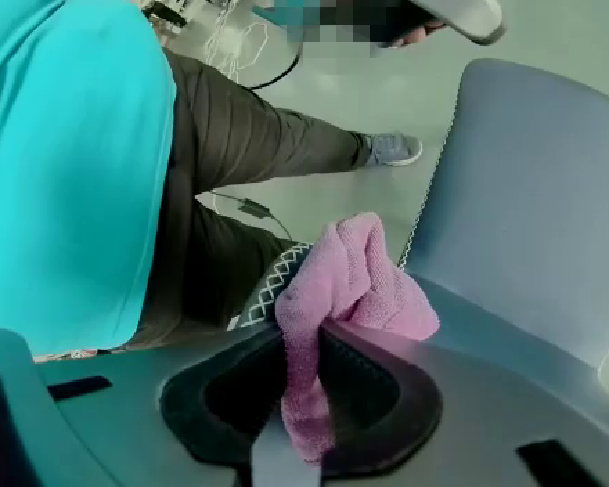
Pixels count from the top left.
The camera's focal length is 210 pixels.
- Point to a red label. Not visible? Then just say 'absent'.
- absent
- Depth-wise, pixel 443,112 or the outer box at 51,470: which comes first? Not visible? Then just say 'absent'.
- absent
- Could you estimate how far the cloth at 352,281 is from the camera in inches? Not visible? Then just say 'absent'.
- 4.2 inches
